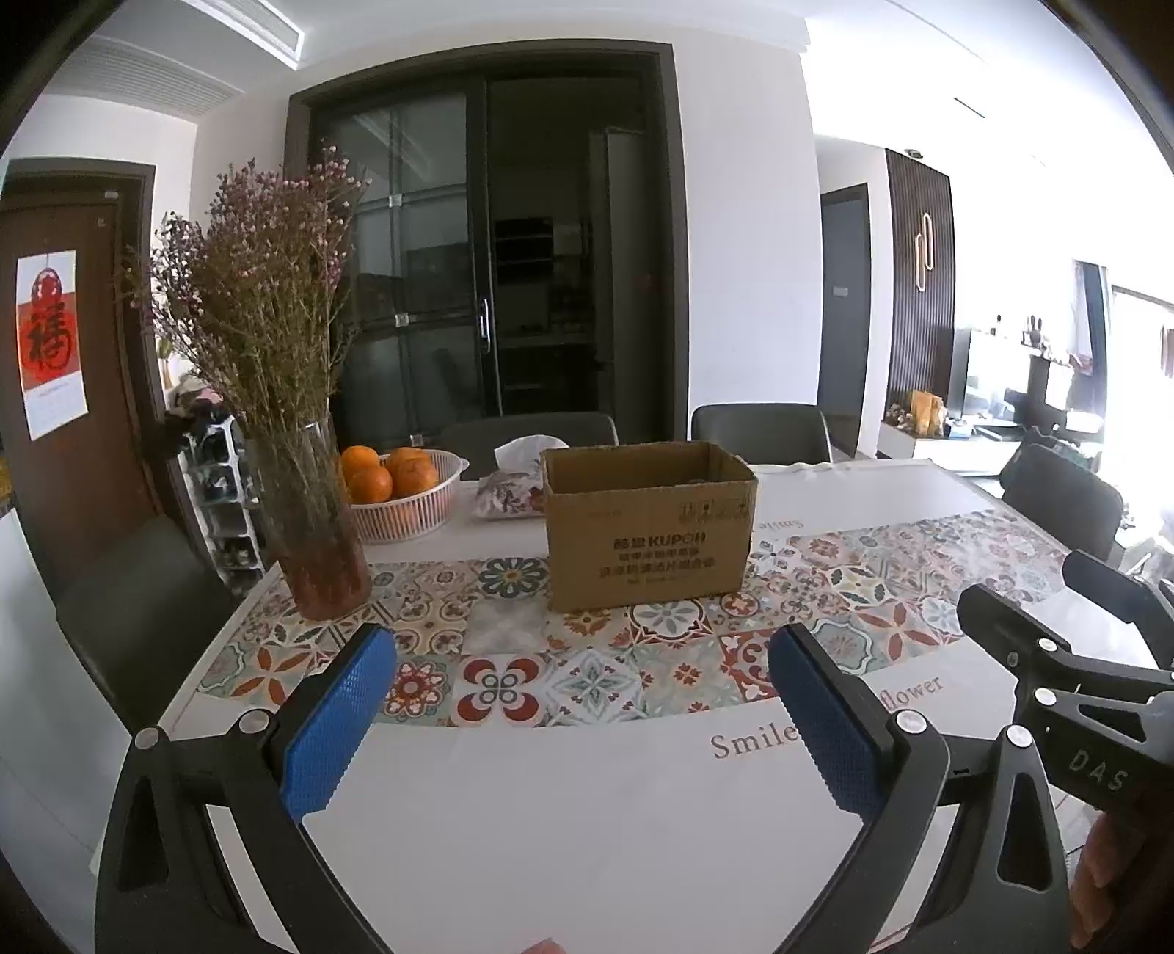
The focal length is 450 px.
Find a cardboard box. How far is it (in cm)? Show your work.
Pixel: (642, 521)
Edges: (547, 531), (753, 519)
Size in pixels = √((753 - 547)² + (531 - 519)²) = 206 px
Actual size ≈ 22.8 cm
Distance from the camera = focal length × actual size / size in pixels = 450 × 22.8 / 206 = 49.8 cm
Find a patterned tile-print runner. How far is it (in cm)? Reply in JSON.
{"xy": [486, 654], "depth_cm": 45.8}
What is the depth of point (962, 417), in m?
2.457
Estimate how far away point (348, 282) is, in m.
1.506
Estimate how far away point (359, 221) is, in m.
1.403
